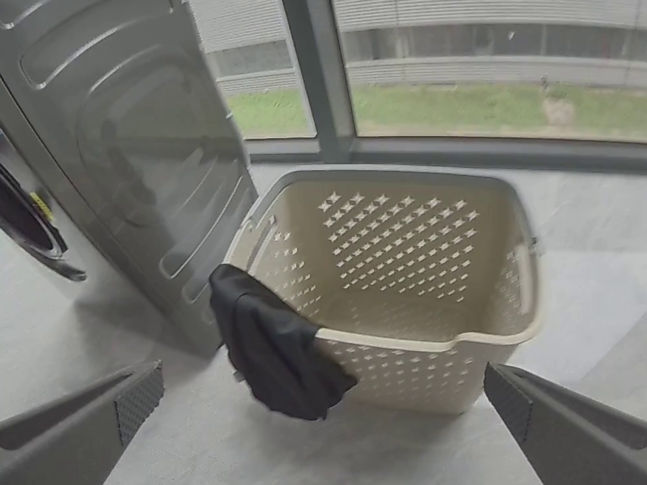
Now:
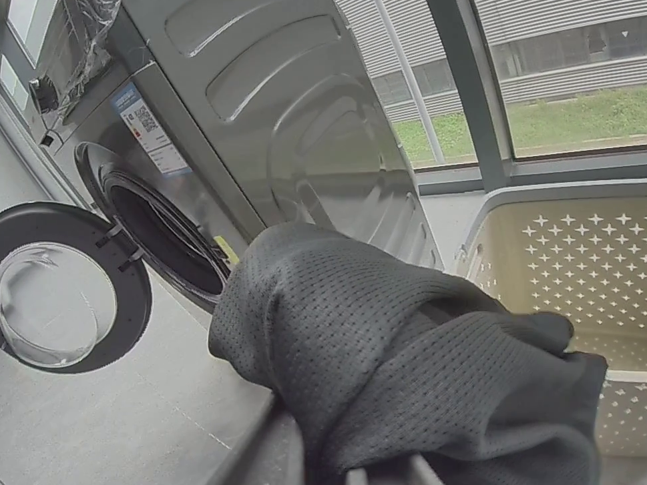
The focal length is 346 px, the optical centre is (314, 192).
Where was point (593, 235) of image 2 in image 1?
[382, 214]
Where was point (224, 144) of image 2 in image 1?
[34, 109]
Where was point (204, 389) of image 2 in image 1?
[54, 345]
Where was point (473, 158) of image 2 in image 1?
[313, 132]
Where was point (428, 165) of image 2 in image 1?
[277, 135]
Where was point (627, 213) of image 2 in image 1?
[412, 196]
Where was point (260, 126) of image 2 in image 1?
[72, 93]
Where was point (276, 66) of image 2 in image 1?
[96, 36]
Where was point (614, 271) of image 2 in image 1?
[406, 247]
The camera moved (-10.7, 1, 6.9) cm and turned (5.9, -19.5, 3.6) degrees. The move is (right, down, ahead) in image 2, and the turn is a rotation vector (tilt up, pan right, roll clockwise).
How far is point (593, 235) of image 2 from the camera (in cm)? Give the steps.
Same point in image 1: (382, 214)
Lens distortion: too large to triangulate
Depth by eye ≈ 41.6 cm
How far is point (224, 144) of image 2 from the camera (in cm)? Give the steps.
Same point in image 1: (34, 109)
Lens distortion: too large to triangulate
Depth by eye ≈ 36.7 cm
